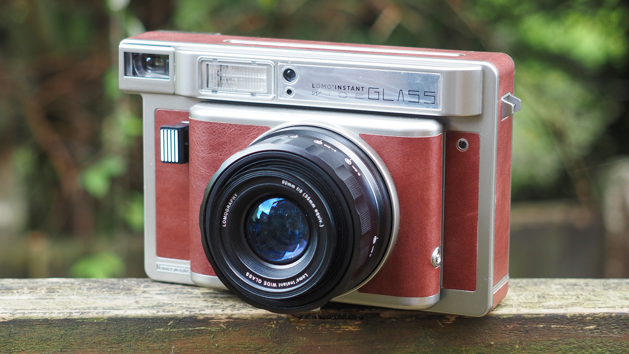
> How wide is the camera lens near (295, 220) where the fingers would close on it?
0.080 m
> Give me a length estimate for the silver metal camera top plate near (377, 66).
0.172 m
> how wide the camera near (326, 170) is?
0.177 m
> I'd like the distance from the camera to the camera lens near (295, 220).
0.502 m
> Find the depth of the camera near (326, 170).
0.480 m
> What is the true 3D distance from the silver metal camera top plate near (377, 66) to the camera near (326, 170)?
0.060 m
